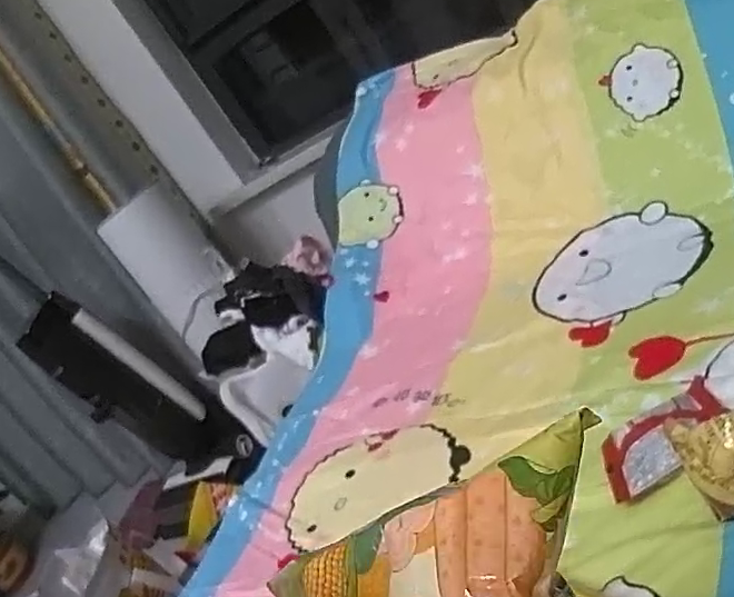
Question: Not the pixel distance, the real one: how far is the red packet located at (648, 457) from the corn snack bag located at (482, 596)?
Answer: 28 centimetres.

Question: Compare the corn snack bag located at (482, 596) with the red packet located at (648, 457): which one is closer to the camera?
Answer: The corn snack bag.

Question: How far into the scene is the point at (324, 145), counting from the camera?
Answer: 135 centimetres.

Question: The point at (75, 159) — depth?
Answer: 137 centimetres.

Question: distance from camera to the point at (424, 6)?
Answer: 126 centimetres.

